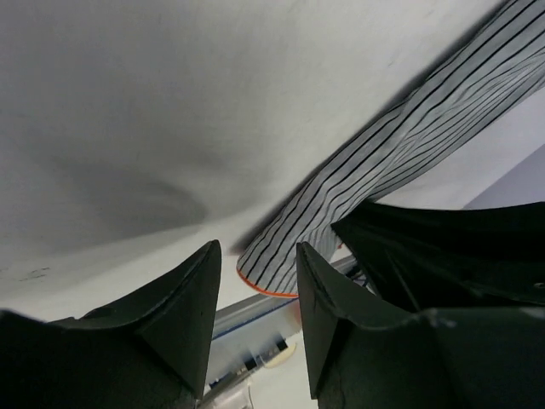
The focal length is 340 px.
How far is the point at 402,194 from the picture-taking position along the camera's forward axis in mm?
332

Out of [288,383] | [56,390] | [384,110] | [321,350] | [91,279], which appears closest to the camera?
[56,390]

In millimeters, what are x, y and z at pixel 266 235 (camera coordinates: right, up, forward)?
(-2, -16, 202)

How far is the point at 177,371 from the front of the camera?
0.269ft

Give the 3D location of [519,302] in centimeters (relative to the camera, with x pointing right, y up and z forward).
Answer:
(13.1, -4.9, 17.3)

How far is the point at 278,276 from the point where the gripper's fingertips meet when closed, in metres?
0.075

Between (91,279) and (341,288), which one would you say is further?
(91,279)

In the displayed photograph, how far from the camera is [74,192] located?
0.327 feet

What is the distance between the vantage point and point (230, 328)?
407 millimetres

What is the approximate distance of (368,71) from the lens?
13.2 centimetres

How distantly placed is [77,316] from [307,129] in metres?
0.143

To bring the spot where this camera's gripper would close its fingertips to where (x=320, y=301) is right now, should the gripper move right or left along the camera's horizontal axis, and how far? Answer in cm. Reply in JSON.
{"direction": "right", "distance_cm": 1.7}

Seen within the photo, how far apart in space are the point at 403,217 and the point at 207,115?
0.541 feet

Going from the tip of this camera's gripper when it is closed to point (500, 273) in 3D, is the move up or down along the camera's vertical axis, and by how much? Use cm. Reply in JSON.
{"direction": "down", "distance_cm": 1.9}

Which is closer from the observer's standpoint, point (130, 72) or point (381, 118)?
point (130, 72)

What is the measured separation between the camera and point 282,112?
12.4cm

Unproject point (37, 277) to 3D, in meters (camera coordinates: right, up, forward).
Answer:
(-0.086, -0.026, 0.123)

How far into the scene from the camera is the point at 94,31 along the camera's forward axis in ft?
0.223

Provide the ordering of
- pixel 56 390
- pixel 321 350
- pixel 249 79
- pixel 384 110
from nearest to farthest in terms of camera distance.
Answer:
pixel 56 390, pixel 321 350, pixel 249 79, pixel 384 110

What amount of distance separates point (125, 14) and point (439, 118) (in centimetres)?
15.8

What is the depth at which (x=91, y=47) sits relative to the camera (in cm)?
7.0

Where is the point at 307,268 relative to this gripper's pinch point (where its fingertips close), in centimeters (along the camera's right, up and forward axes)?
(1.7, -0.3, -4.0)

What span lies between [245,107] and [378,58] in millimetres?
59

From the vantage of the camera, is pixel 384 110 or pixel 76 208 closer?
pixel 76 208

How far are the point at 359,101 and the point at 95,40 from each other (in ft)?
0.359

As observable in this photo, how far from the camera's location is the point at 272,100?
0.116 metres

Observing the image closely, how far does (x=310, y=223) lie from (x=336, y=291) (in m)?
0.112
